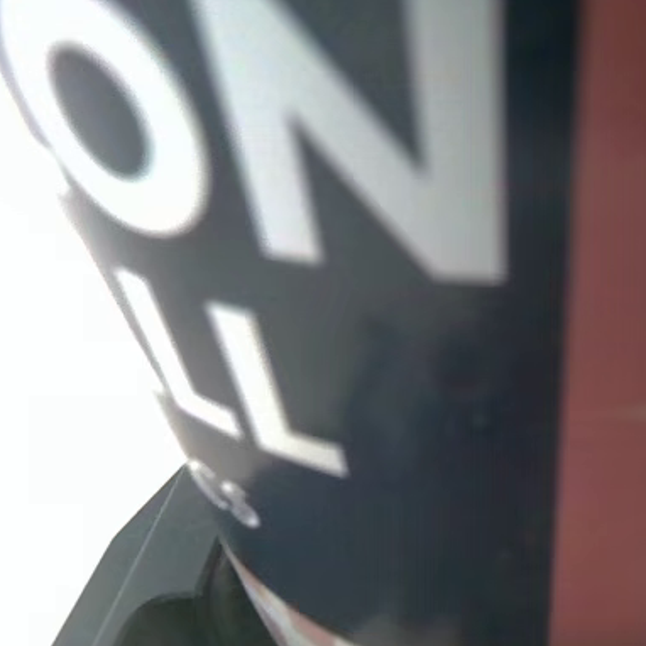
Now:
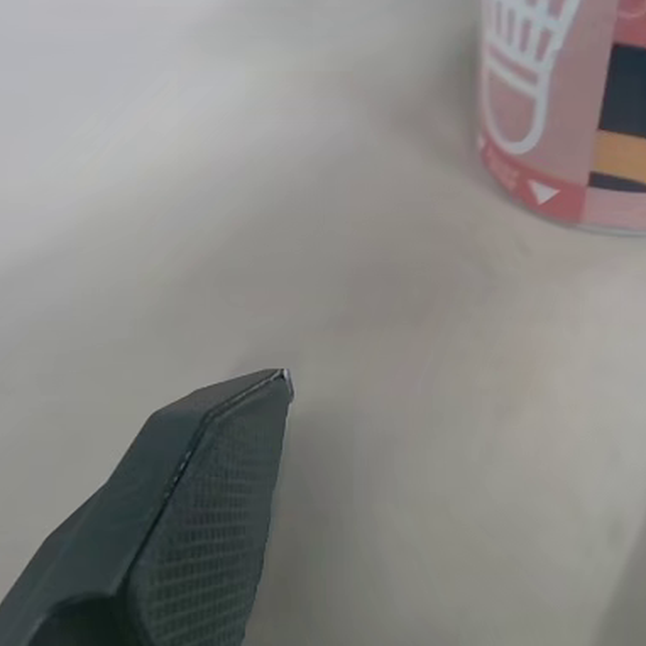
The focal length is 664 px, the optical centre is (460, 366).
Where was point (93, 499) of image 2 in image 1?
on the gripper
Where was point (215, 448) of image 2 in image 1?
on the gripper
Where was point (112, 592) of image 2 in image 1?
on the gripper
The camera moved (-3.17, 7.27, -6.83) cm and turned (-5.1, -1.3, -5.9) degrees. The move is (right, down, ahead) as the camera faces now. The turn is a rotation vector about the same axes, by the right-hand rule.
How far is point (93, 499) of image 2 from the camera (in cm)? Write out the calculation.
In image 1: it moves with the camera, so can't triangulate
Depth ~ 6.5 cm
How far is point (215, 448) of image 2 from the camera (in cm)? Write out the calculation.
In image 1: it moves with the camera, so can't triangulate
Depth ~ 7.3 cm
